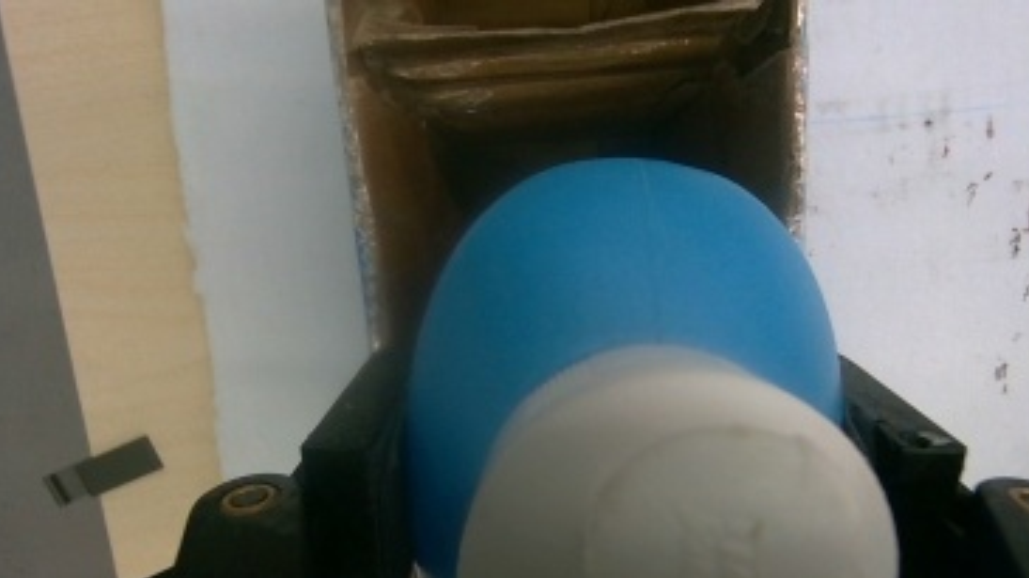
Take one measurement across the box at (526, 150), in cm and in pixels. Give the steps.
True size ~ 10.3 cm
Endpoints: (349, 174), (799, 114)
Apparent size = sqrt((799 - 349)**2 + (174 - 114)**2) = 454 px
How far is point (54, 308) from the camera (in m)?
0.98
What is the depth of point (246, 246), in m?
0.31
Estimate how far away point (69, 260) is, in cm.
32.3
